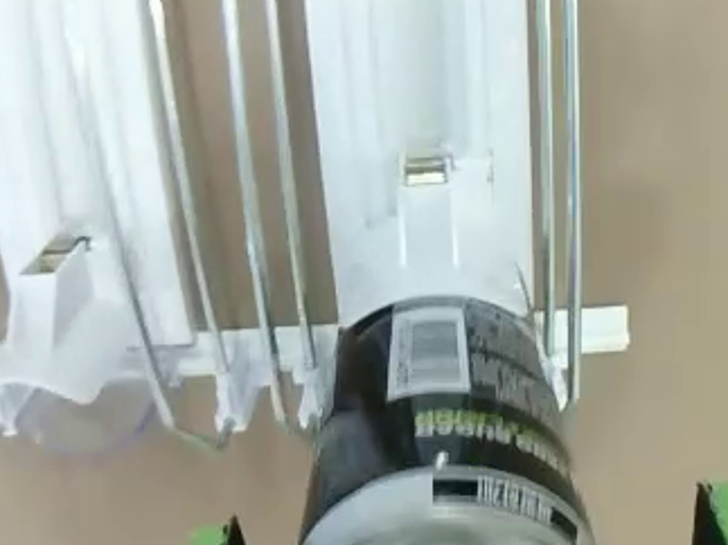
Question: Estimate how far from the lens point <327, 462> is.
[1] 6 cm [2] 10 cm [3] 15 cm [4] 24 cm
Answer: 3

Question: Estimate how far from the lens point <30, 246> is.
[1] 27 cm [2] 17 cm
Answer: 1

Question: Estimate how far from the lens point <16, 37> is.
[1] 47 cm [2] 94 cm [3] 12 cm [4] 24 cm
Answer: 4

Question: Estimate how far from the lens point <463, 143> is.
[1] 15 cm [2] 24 cm
Answer: 2

Question: Estimate how far from the lens point <116, 233> is.
[1] 12 cm [2] 26 cm
Answer: 2

Question: Estimate how far from the lens point <66, 158> is.
[1] 87 cm [2] 38 cm [3] 58 cm [4] 25 cm
Answer: 4

Question: What's the depth to point <557, 309>?
[1] 54 cm [2] 27 cm [3] 13 cm
Answer: 2

